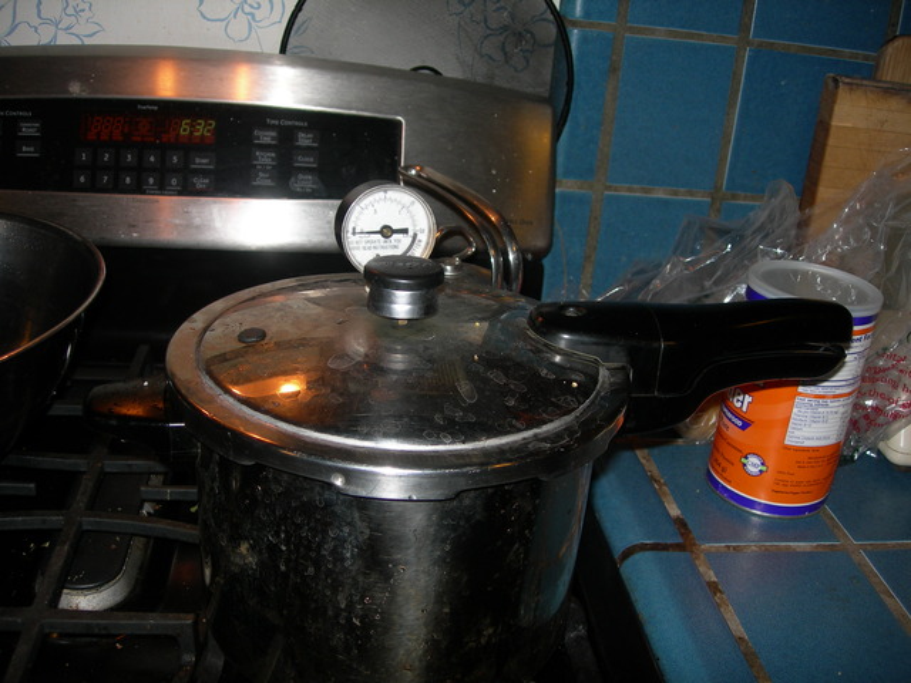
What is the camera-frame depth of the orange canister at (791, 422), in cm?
82.2
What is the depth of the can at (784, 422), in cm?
82.2
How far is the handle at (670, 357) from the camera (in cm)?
57.0
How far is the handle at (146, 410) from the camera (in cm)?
49.0
